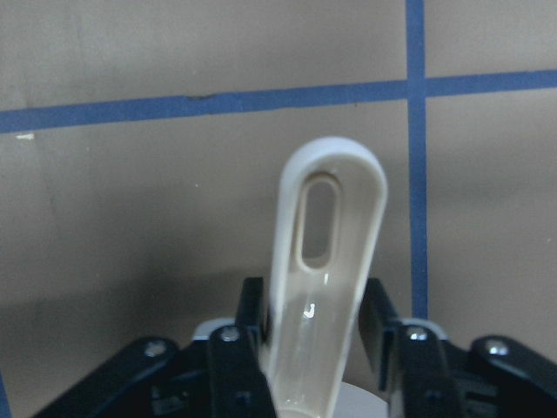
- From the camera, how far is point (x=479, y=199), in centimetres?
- 22 centimetres.
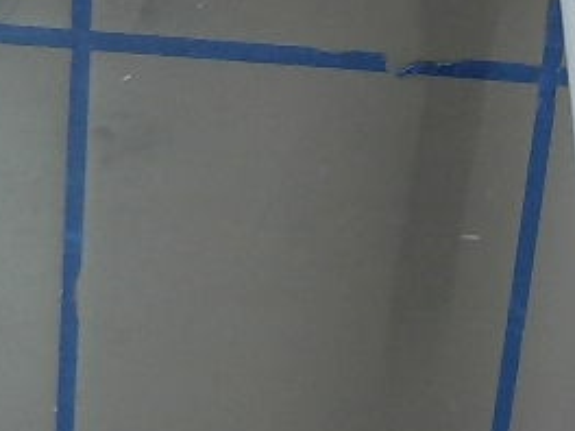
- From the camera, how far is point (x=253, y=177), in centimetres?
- 53 centimetres.
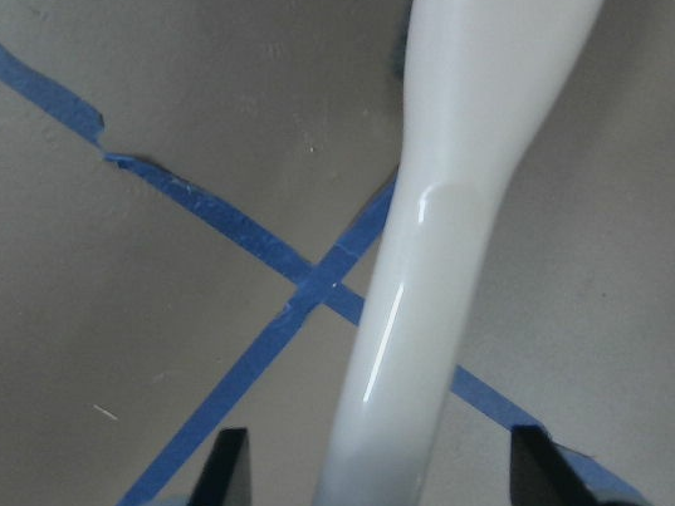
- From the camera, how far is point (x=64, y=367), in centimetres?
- 21 centimetres.
